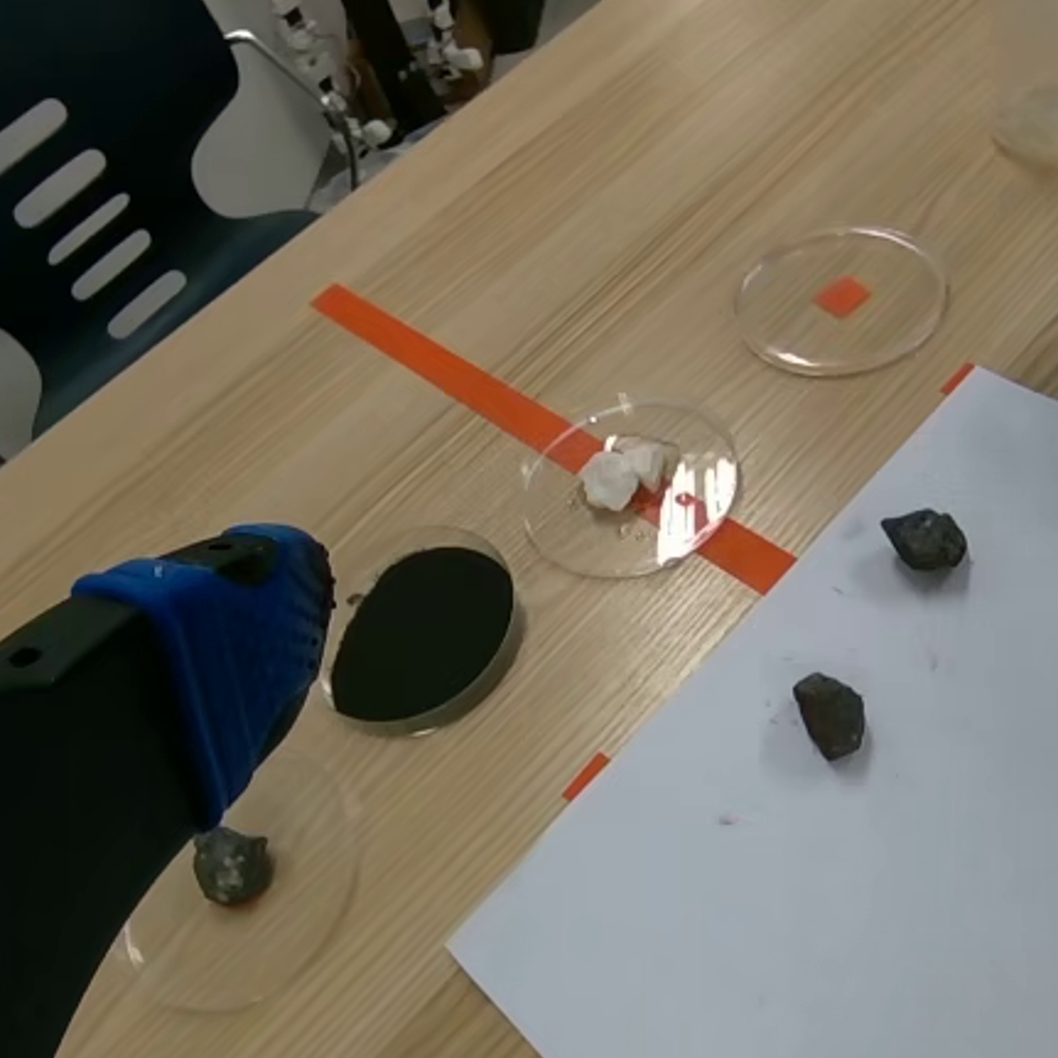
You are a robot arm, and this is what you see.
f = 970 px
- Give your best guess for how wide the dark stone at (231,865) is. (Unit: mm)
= 26
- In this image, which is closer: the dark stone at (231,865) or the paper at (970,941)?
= paper
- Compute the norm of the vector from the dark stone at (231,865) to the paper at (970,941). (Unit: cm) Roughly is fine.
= 24
